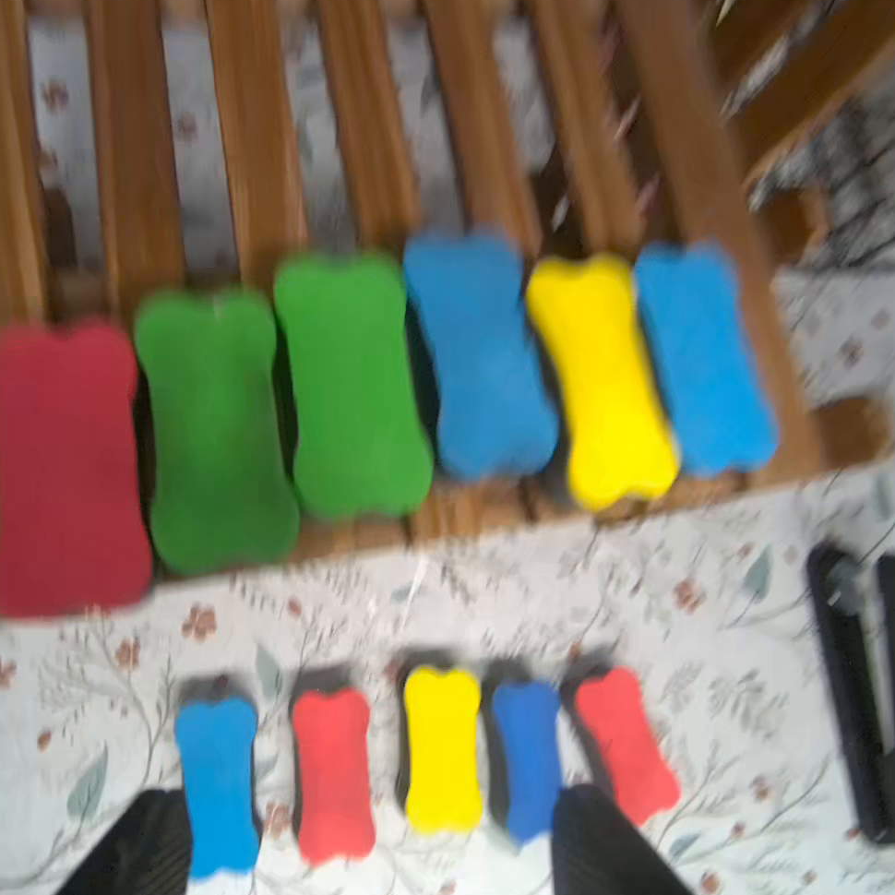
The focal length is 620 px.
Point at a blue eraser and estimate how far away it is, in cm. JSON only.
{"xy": [463, 275], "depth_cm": 18.1}
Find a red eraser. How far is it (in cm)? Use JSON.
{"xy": [57, 379], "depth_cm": 15.7}
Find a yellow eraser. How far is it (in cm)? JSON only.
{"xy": [579, 294], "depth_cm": 18.7}
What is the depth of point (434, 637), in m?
0.331
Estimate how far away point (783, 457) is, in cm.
21.3
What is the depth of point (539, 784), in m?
0.303
